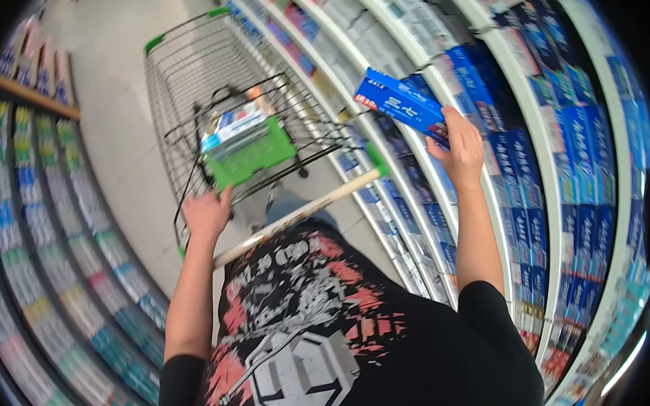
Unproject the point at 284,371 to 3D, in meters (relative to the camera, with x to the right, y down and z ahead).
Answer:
(-0.037, 0.162, 0.175)

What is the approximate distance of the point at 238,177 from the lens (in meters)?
0.652

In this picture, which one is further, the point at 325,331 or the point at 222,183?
the point at 222,183

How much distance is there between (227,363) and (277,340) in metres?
0.065

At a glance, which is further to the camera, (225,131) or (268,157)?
(268,157)

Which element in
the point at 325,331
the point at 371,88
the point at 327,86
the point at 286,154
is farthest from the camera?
the point at 327,86

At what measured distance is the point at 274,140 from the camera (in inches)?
27.44

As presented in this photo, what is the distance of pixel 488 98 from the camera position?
400 millimetres

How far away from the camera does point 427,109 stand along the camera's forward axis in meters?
0.333

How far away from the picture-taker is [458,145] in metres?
0.326

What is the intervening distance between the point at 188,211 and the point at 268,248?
0.736ft

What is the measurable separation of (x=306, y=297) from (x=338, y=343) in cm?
8.8

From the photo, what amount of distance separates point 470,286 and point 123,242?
5.312ft

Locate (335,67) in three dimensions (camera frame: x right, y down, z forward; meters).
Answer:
(0.049, -0.555, 0.823)

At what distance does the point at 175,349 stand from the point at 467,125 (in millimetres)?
635

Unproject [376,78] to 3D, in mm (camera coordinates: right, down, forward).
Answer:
(84, -198, 319)

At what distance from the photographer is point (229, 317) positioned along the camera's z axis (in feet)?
0.955

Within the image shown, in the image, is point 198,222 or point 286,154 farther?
point 286,154

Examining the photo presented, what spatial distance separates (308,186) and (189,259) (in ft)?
3.185

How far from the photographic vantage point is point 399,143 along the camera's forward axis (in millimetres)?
840

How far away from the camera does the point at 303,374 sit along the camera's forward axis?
171mm

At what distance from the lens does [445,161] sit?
0.369 m

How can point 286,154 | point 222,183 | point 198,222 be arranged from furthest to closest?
point 286,154, point 222,183, point 198,222
